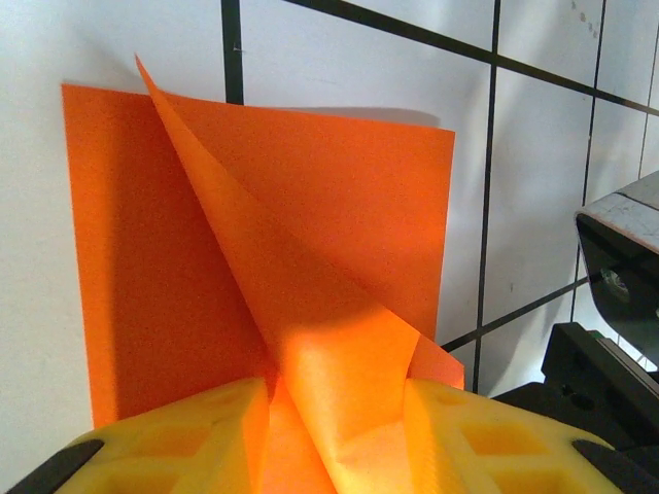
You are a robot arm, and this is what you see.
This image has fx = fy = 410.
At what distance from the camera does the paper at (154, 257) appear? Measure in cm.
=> 7.5 centimeters
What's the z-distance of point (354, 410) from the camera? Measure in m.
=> 0.093 meters
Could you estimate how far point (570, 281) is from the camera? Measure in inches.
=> 8.5 inches
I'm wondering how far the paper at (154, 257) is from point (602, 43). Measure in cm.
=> 23.4 centimeters
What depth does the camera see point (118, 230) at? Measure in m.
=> 0.070 meters
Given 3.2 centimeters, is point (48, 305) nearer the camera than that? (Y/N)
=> N
